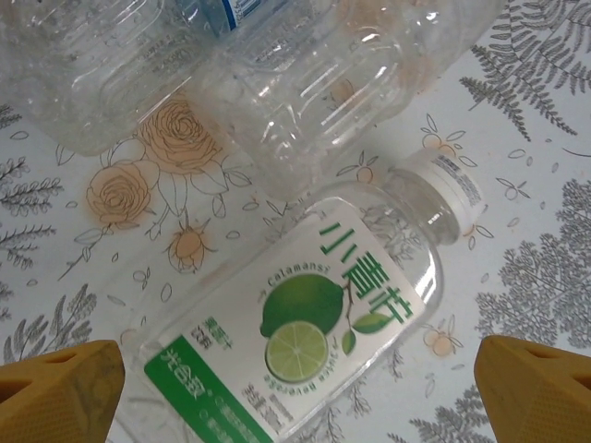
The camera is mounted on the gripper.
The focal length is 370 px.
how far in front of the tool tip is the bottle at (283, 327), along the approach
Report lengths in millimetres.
32

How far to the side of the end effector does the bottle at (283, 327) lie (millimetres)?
5 left

